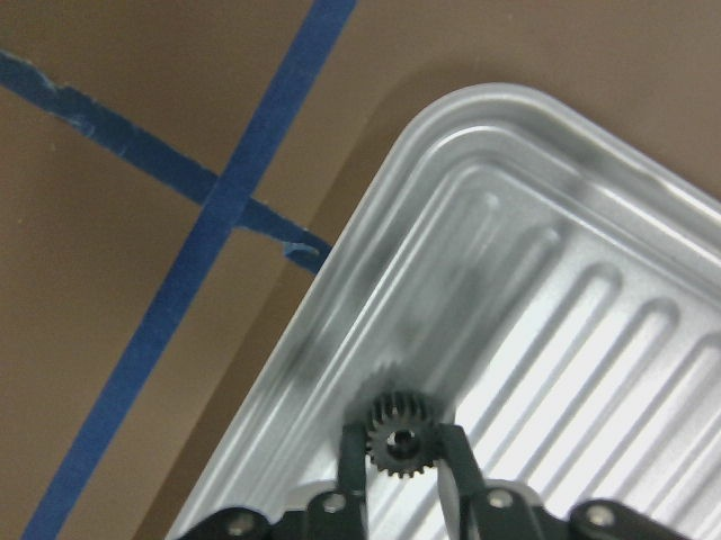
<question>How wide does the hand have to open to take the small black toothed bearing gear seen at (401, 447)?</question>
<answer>1.9 centimeters</answer>
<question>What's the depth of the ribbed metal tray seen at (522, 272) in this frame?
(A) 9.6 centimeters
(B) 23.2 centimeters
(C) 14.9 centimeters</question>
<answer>(C)</answer>
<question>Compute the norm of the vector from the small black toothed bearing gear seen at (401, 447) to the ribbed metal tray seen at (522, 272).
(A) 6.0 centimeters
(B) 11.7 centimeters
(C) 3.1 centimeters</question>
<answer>(A)</answer>
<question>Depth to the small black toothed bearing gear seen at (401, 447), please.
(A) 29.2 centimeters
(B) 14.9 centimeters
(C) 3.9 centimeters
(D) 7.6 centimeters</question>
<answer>(B)</answer>
